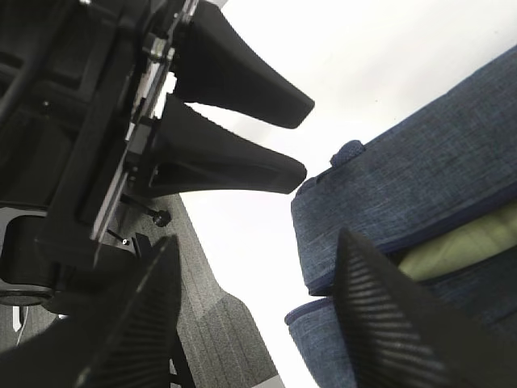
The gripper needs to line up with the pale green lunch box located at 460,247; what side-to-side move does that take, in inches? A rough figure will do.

4in right

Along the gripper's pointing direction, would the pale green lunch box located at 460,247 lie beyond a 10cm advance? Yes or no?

no

